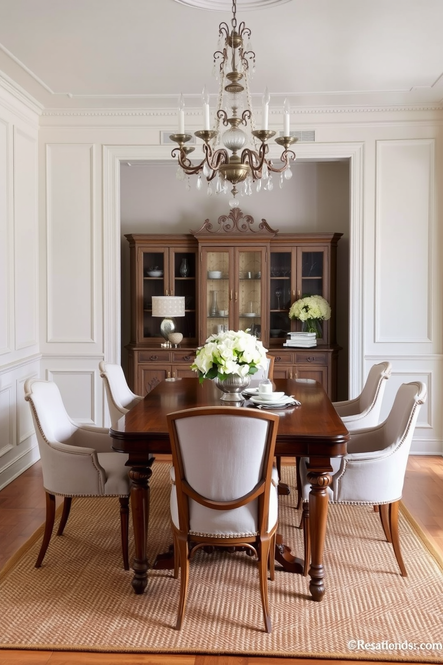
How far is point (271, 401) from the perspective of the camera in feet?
10.3

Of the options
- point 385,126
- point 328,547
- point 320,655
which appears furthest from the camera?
point 385,126

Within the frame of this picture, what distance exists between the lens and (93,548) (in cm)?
320

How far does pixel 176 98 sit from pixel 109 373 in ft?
7.87

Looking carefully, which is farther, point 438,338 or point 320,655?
point 438,338

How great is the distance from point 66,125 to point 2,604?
3903 millimetres

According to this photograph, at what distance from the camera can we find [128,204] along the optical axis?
20.0ft

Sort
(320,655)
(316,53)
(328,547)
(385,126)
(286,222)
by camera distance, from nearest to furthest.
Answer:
(320,655), (328,547), (316,53), (385,126), (286,222)

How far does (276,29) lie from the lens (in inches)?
136

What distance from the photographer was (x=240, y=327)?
5.49m

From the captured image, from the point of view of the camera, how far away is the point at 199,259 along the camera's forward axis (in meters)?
5.47

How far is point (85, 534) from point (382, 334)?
9.79 feet

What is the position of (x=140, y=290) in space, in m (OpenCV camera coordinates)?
(-0.77, -0.40, 5.60)

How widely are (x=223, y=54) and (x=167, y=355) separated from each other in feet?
9.64

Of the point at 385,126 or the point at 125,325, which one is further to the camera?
the point at 125,325

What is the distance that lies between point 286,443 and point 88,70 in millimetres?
3045

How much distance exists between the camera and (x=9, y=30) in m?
3.46

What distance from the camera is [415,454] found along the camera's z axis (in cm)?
514

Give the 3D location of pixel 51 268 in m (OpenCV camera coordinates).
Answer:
(-1.48, -0.56, 5.18)

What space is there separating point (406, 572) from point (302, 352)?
266 cm

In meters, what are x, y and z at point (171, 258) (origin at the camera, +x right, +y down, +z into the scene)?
(-0.47, -0.69, 5.58)

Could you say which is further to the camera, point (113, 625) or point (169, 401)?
point (169, 401)

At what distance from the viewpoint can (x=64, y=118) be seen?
5.10 meters
